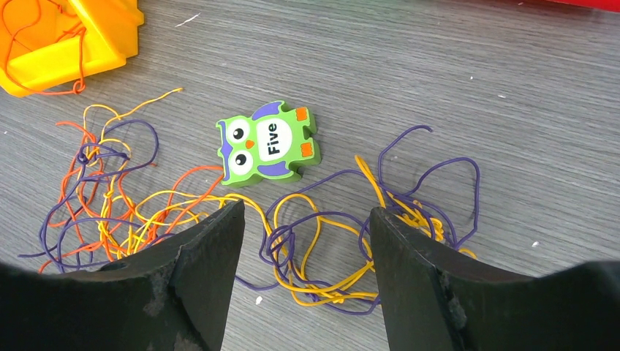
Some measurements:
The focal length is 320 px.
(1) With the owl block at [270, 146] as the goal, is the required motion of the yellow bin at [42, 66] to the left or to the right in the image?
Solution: Right.
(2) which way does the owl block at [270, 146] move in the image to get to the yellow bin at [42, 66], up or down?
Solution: Up.
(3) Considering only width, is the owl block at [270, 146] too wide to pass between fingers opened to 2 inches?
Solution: Yes.
